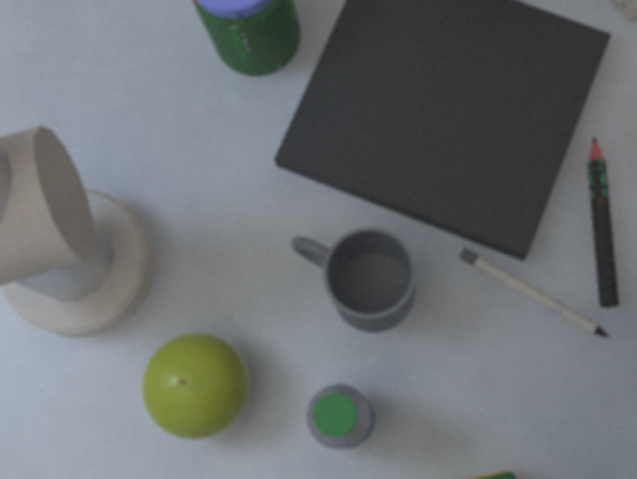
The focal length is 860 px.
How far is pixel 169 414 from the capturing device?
25.49 inches

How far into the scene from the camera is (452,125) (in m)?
0.727

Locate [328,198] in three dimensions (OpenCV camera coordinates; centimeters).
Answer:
(0.9, -3.5, 74.7)

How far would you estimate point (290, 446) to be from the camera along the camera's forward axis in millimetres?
701

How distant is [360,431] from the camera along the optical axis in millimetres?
615

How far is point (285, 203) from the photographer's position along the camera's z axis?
75.0cm

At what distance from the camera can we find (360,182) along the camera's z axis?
0.724 meters

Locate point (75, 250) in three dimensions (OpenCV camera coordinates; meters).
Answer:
(-0.156, 0.007, 0.571)

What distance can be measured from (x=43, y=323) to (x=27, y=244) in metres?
0.174

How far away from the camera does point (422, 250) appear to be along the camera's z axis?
72.8 centimetres

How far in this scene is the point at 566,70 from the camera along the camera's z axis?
0.729 meters
